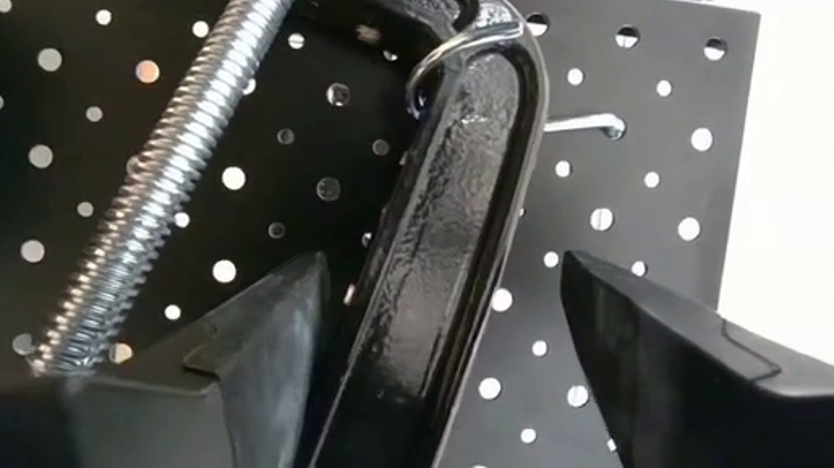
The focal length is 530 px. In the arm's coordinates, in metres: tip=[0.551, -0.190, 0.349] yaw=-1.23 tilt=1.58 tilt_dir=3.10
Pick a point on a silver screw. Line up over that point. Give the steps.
Silver screw: pixel (164, 193)
Where the gripper would land: (444, 268)
Offset right in the picture: about 0.018 m (measured parallel to the ground, though from here the point appears left of the landing spot)
Offset up in the picture: about -0.002 m
Picture right, in the arm's axes = (cos(yaw), sin(yaw)) = (cos(-1.23), sin(-1.23)) = (0.334, -0.942)
Picture up, in the arm's axes = (-sin(yaw), cos(yaw)) = (0.942, 0.334)
Move = offset right * picture right + offset up * picture up = 0.018 * (0.334, -0.942) + (-0.002) * (0.942, 0.334) = (0.004, -0.018) m
Target = tip + move = (0.551, -0.190) + (0.004, -0.018) = (0.555, -0.208) m
Length of the move = sqrt(0.004^2 + (-0.018)^2) = 0.018 m
Lined up before the move (within 0.02 m)? 0.018 < 0.02, so yes
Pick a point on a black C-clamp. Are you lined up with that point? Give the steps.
Black C-clamp: pixel (463, 193)
Where the gripper would land: (444, 268)
Offset right in the picture: about 0.012 m
Offset up in the picture: about -0.012 m (measured parallel to the ground, though from here the point appears above the landing spot)
Picture right, in the arm's axes = (cos(yaw), sin(yaw)) = (cos(-1.23), sin(-1.23)) = (0.334, -0.942)
Picture up, in the arm's axes = (-sin(yaw), cos(yaw)) = (0.942, 0.334)
Move = offset right * picture right + offset up * picture up = 0.012 * (0.334, -0.942) + (-0.012) * (0.942, 0.334) = (-0.007, -0.015) m
Target = tip + move = (0.551, -0.190) + (-0.007, -0.015) = (0.544, -0.205) m
Length of the move = sqrt((-0.007)^2 + (-0.015)^2) = 0.017 m
Lined up (within 0.02 m)? 0.017 < 0.02, so yes
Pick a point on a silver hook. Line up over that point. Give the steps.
Silver hook: pixel (441, 52)
Where the gripper would land: (444, 268)
Offset right in the picture: about 0.031 m
Offset up in the picture: about -0.035 m (measured parallel to the ground, though from here the point appears above the landing spot)
Picture right, in the arm's axes = (cos(yaw), sin(yaw)) = (cos(-1.23), sin(-1.23)) = (0.334, -0.942)
Picture up, in the arm's axes = (-sin(yaw), cos(yaw)) = (0.942, 0.334)
Move = offset right * picture right + offset up * picture up = 0.031 * (0.334, -0.942) + (-0.035) * (0.942, 0.334) = (-0.023, -0.041) m
Target = tip + move = (0.551, -0.190) + (-0.023, -0.041) = (0.528, -0.231) m
Length of the move = sqrt((-0.023)^2 + (-0.041)^2) = 0.047 m
Lined up before the move (within 0.02 m)? 0.047 >= 0.02, so no
